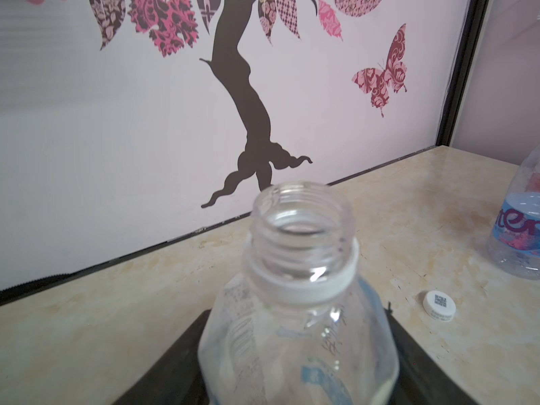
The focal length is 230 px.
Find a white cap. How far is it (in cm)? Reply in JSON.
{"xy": [438, 302], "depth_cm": 25.3}
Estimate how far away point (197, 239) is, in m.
0.378
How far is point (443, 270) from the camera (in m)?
0.304
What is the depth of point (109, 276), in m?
0.318
